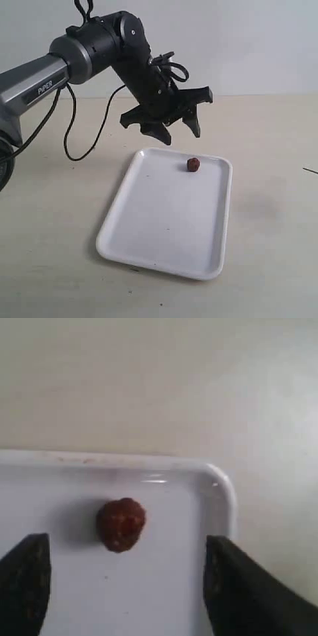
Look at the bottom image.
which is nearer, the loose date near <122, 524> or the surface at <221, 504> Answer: the loose date near <122, 524>
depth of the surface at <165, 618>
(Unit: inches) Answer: ~8.5 in
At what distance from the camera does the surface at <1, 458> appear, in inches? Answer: ~6.1 in
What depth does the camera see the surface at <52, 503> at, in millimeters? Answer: ~173 mm
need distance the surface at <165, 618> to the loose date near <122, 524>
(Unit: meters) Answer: ~0.076 m
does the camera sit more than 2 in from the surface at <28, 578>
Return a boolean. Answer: true
